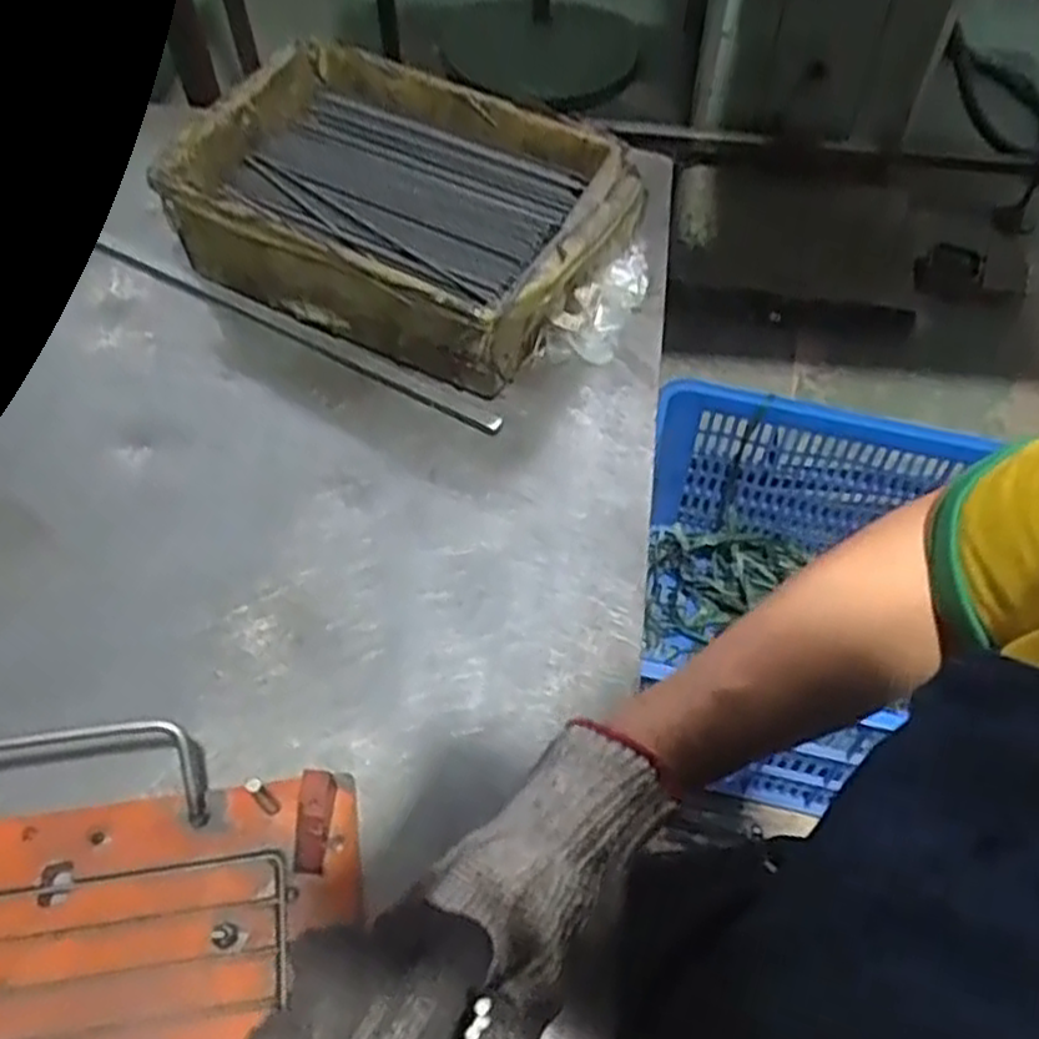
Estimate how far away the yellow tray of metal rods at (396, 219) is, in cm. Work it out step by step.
Edge pixels: (199, 115), (587, 281)
True span ≈ 27.1 cm
Span in pixels = √((587 - 199)² + (281 - 115)²) = 422 px
Focal length ≈ 920 px
Depth = focal length × true span / span in pixels = 920 × 27.1 / 422 = 59.1 cm
